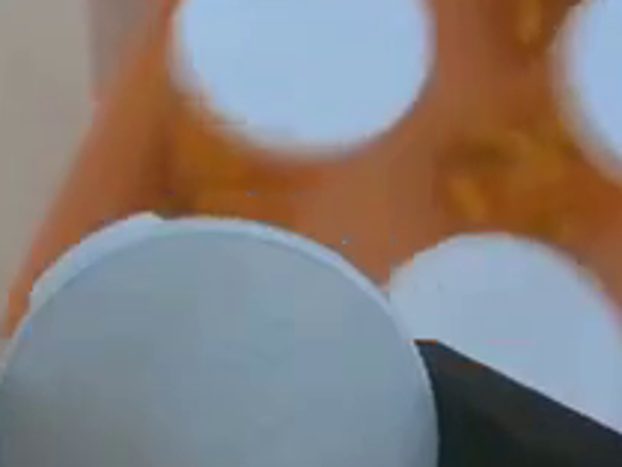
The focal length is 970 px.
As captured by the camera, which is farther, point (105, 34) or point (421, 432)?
point (105, 34)

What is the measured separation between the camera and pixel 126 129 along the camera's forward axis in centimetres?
23.2

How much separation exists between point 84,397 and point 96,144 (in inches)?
5.82

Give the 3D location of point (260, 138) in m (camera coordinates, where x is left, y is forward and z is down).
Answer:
(0.010, 0.174, -0.017)

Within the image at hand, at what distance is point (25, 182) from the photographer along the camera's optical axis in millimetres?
226

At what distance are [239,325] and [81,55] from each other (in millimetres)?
163

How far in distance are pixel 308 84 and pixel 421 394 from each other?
92 millimetres

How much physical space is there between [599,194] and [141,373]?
0.449ft

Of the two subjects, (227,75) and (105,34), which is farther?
(105,34)

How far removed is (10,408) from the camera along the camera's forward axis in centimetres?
9.1

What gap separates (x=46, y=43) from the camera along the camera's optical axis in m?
0.237

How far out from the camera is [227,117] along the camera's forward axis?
17.4cm

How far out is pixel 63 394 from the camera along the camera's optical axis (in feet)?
0.299

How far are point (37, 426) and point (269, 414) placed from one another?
2.2 centimetres

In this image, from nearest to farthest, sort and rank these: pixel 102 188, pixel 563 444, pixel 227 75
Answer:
pixel 563 444 → pixel 227 75 → pixel 102 188

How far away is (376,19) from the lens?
0.186 metres

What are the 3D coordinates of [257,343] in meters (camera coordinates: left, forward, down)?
(0.005, 0.094, 0.011)

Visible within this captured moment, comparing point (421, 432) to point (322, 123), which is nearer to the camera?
point (421, 432)

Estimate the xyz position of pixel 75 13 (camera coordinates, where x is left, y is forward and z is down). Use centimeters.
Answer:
(6.0, 24.1, -5.7)

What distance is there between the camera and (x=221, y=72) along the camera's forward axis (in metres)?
0.176

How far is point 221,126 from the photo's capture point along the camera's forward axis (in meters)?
0.174

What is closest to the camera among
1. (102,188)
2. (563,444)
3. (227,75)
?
(563,444)

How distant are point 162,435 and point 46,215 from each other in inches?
5.59
